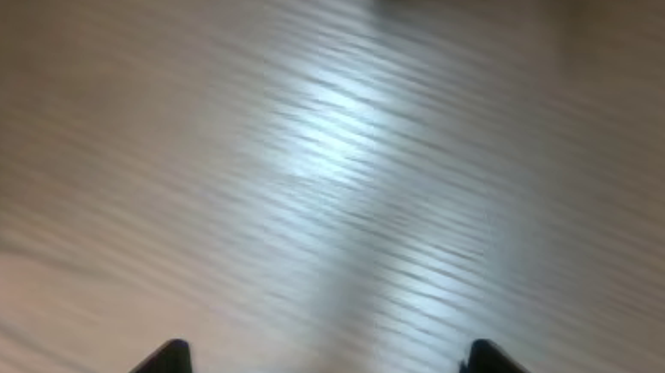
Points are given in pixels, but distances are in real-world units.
**What is the direct line distance between the spot at pixel (x=84, y=218) and the spot at pixel (x=525, y=93)? Tell me briefly.**
That's roughly 6.2 in.

**How far does the spot at pixel (x=525, y=93) lie from the point of view of this shot? Tell me briefly.**
5.8 in, roughly.

**Between the spot at pixel (x=199, y=24) and the spot at pixel (x=467, y=307), how far is it? Tell me briefly.**
About 4.9 in, straight-line.

**At what distance from the camera does the spot at pixel (x=269, y=103) appear? Tell me briefly.**
It's roughly 6.5 in from the lens.

**What distance is the spot at pixel (x=617, y=331) from the camera at? Tell me briefly.**
Its depth is about 7.1 in.

**Is the spot at pixel (x=199, y=24) more in the foreground than the spot at pixel (x=467, y=307)? Write 1 for yes and 0 for no.**
1

**What is the depth value of the spot at pixel (x=84, y=218)? Tell me briefly.**
About 8.0 in from the camera.

